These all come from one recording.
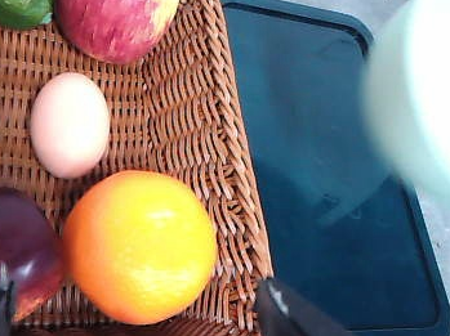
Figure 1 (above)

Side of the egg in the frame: left.
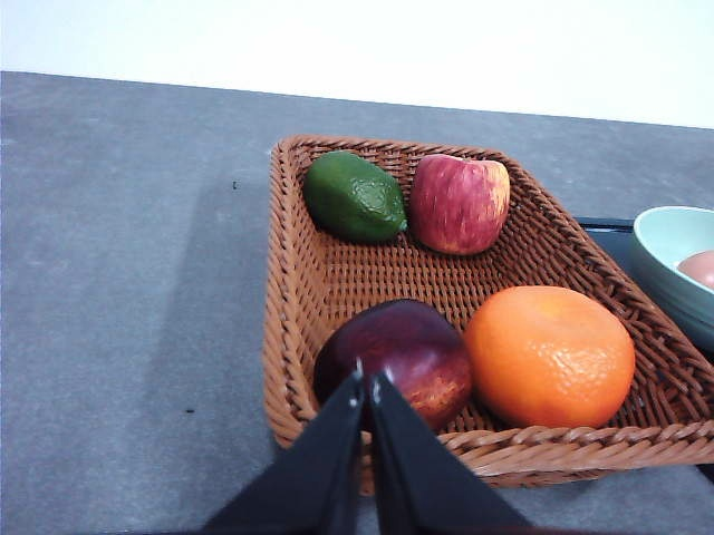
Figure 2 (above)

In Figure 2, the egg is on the right.
